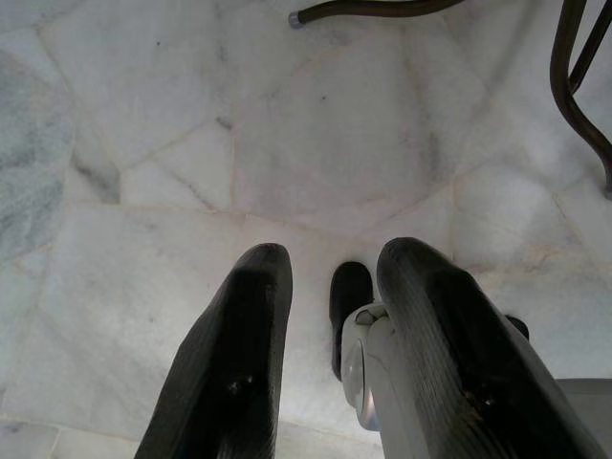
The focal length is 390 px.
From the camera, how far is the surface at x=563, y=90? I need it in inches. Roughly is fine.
20 in.

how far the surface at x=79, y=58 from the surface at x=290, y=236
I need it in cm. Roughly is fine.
50 cm.

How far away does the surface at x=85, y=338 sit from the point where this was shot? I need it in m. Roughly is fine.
0.66 m.

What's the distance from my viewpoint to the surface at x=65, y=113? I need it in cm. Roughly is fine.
69 cm.

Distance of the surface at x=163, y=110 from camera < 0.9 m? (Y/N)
Y.

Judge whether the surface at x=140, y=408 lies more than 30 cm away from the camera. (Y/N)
Y.

